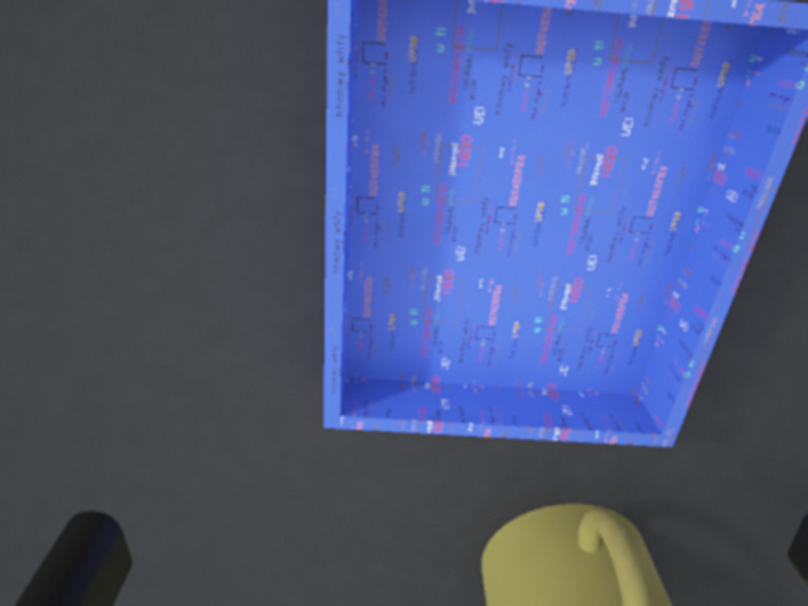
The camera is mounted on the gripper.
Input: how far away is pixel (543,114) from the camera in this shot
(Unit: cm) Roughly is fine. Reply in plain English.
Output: It's about 19 centimeters away.
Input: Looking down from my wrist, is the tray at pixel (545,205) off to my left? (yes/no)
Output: No
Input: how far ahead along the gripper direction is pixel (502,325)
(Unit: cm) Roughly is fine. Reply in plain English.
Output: 14 centimeters ahead.
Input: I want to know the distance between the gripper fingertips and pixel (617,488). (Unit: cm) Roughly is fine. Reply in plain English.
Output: The gap is 23 centimeters.
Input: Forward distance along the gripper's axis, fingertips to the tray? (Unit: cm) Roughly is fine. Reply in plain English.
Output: Approx. 14 centimeters.
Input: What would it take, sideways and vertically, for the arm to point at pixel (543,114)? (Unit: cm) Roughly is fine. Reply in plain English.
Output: Slide 4 centimeters to the right and 4 centimeters up.
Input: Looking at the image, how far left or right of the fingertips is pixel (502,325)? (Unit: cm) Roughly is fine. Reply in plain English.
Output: Best guess: 3 centimeters to the right.
